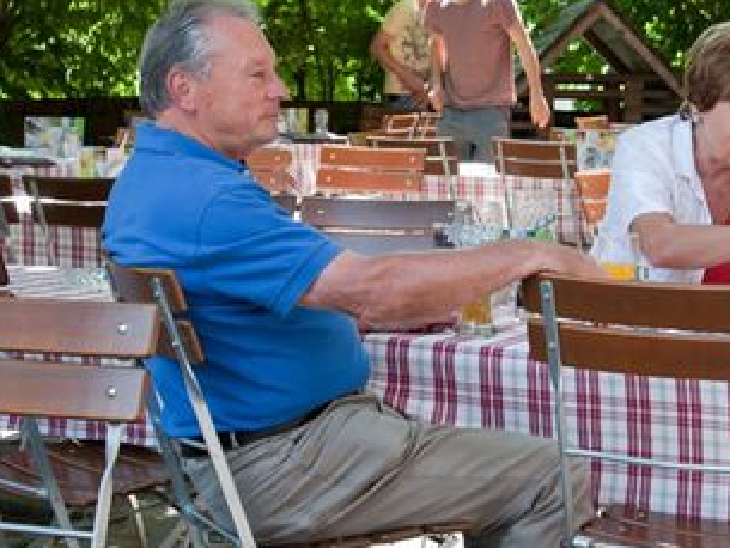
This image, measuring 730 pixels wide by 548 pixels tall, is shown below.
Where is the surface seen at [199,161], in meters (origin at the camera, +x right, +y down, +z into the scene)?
(-0.31, -0.21, 4.42)

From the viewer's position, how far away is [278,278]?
422cm

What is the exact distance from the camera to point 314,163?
36.4ft

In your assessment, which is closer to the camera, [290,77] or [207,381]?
[207,381]

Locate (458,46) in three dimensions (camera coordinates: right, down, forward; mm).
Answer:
(489, -1198, 12196)

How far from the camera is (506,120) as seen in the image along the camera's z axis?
12.5 meters

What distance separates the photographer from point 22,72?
1781 cm

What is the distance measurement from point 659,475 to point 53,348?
4.29ft

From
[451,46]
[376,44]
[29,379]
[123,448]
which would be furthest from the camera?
[376,44]

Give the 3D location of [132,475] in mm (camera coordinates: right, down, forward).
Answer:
(-481, 418, 4914)

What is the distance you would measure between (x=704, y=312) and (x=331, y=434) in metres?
0.78

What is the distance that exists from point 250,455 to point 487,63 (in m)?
8.05

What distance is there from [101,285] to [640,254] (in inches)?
54.4

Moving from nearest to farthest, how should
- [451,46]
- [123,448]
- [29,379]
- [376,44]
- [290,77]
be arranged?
[29,379]
[123,448]
[451,46]
[376,44]
[290,77]

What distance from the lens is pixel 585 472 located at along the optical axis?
4.42m

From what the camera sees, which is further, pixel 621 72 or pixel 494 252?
pixel 621 72

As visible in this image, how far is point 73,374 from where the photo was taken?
3854mm

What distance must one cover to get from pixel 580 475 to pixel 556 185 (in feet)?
22.0

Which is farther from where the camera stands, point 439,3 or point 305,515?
point 439,3

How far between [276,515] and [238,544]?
89 mm

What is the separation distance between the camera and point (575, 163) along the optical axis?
10.9 m

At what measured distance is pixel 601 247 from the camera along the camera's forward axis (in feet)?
18.1

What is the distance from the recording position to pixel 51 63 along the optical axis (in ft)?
58.8
